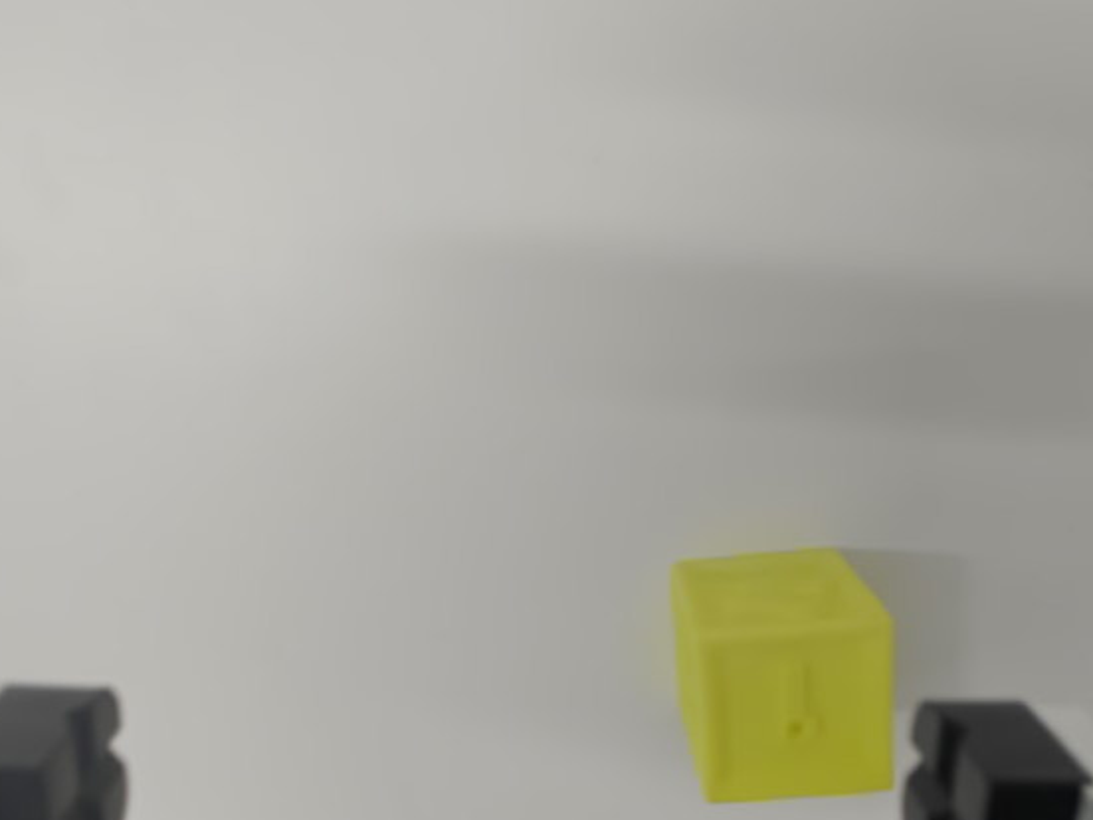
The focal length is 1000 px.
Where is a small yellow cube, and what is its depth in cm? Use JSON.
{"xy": [783, 636], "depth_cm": 27.7}
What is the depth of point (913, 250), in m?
0.296
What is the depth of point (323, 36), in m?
0.281
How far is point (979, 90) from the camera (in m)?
0.283
